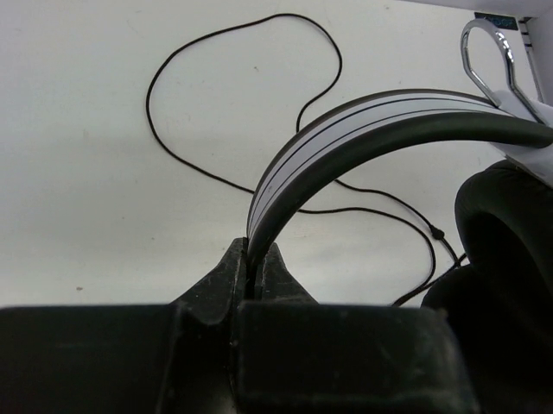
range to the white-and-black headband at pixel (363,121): 4 inches.
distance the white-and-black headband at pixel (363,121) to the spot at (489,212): 3 inches.
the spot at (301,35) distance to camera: 22 inches.
